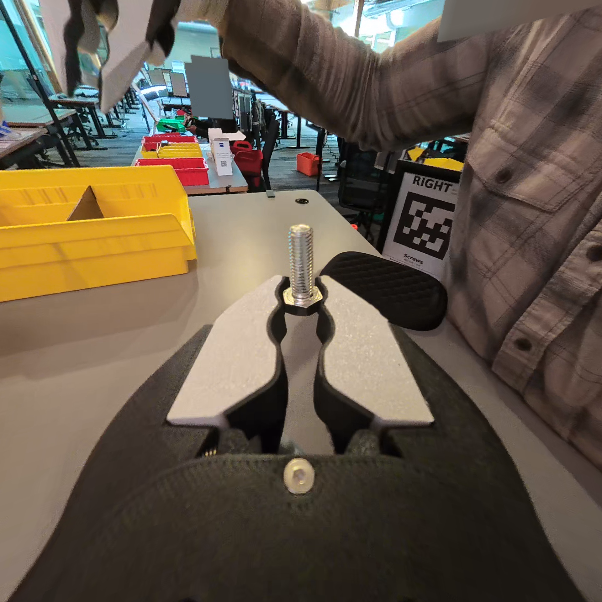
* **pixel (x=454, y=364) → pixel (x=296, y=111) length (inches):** 16
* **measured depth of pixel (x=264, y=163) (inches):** 95
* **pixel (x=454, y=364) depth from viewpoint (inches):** 12
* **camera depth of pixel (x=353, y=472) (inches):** 2
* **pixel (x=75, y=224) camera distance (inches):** 11
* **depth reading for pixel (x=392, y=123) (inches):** 15
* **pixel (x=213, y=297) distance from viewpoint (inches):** 14
